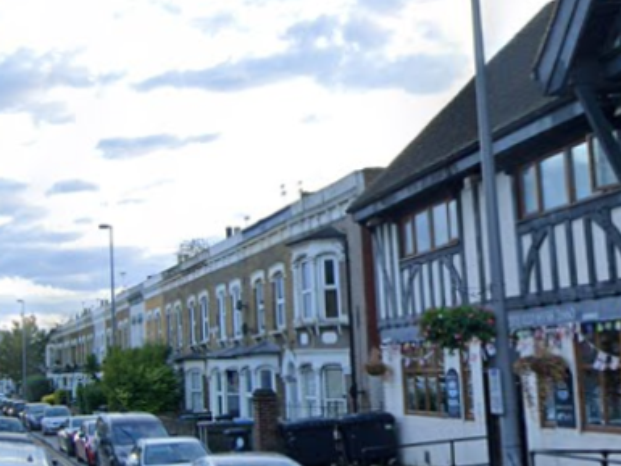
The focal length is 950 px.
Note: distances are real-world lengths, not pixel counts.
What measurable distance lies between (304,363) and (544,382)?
41.1 feet

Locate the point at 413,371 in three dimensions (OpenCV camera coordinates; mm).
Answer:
(2530, 3473, 24097)

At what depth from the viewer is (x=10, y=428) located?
93.6 ft

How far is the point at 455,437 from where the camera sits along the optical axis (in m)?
21.7

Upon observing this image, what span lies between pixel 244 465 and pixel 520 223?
8.22 m

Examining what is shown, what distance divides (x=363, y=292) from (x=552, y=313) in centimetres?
1034

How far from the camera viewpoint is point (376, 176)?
2864 cm

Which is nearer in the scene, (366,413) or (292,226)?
(366,413)

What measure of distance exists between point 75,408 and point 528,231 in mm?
46555

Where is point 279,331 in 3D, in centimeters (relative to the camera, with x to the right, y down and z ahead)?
(-109, 345, 3321)

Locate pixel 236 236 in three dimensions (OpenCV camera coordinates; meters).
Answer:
(-3.21, 0.15, 40.78)

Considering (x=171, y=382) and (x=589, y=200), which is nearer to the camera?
(x=589, y=200)

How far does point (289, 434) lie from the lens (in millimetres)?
23817

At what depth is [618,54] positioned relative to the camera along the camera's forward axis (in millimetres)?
15303

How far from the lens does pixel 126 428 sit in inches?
949

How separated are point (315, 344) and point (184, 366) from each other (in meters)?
15.9

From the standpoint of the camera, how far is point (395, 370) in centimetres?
2490

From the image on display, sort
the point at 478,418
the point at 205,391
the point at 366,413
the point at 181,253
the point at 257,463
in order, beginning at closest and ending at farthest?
the point at 257,463 → the point at 478,418 → the point at 366,413 → the point at 205,391 → the point at 181,253

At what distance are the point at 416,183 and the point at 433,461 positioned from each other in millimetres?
6526

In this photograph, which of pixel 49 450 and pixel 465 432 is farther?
pixel 49 450

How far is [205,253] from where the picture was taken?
44.5 m

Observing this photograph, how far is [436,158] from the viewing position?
22.5 meters

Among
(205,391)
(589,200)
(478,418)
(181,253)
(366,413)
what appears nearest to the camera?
(589,200)
